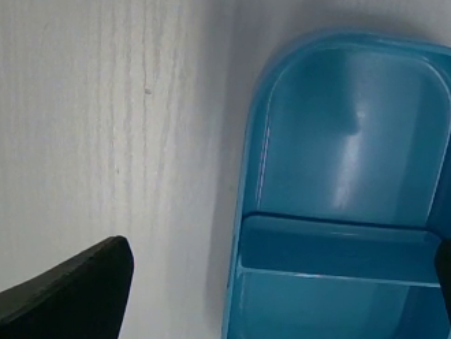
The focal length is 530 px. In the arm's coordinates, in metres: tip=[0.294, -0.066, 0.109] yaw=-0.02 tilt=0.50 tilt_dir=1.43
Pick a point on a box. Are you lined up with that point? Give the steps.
Box: pixel (368, 235)
Where the gripper would land: (275, 148)
Offset right in the picture ≈ 0.045 m
Offset up in the picture ≈ -0.043 m
Picture right, in the arm's axes = (cos(yaw), sin(yaw)) = (cos(-0.02), sin(-0.02)) = (1.000, -0.020)
Picture up, in the arm's axes = (-sin(yaw), cos(yaw)) = (0.020, 1.000)
Move = offset right × picture right + offset up × picture up = 0.045 × (1.000, -0.020) + (-0.043) × (0.020, 1.000) = (0.044, -0.044) m
Goal = tip + move = (0.294, -0.066) + (0.044, -0.044) = (0.338, -0.110) m
Distance to move = √(0.044² + (-0.044)²) = 0.062 m
Lined up (within 0.02 m)? 0.062 ≥ 0.02, so no
